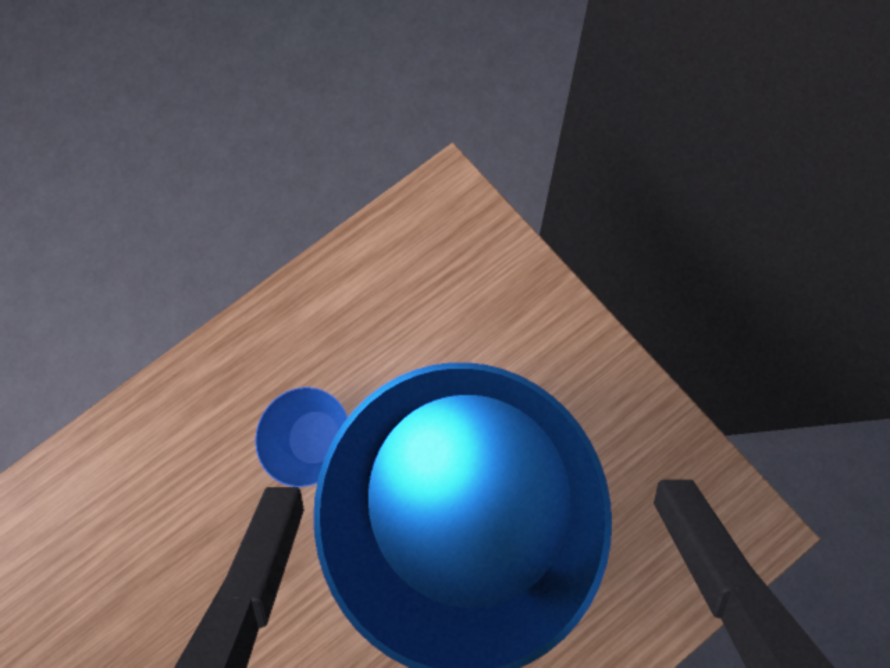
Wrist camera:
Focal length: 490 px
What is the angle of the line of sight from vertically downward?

15 degrees

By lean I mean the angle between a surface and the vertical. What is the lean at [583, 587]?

1 degree

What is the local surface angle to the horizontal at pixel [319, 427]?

0 degrees

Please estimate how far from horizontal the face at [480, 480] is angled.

0 degrees

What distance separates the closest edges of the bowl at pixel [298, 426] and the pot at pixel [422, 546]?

1.3 centimetres

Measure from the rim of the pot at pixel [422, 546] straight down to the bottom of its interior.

12.7 centimetres

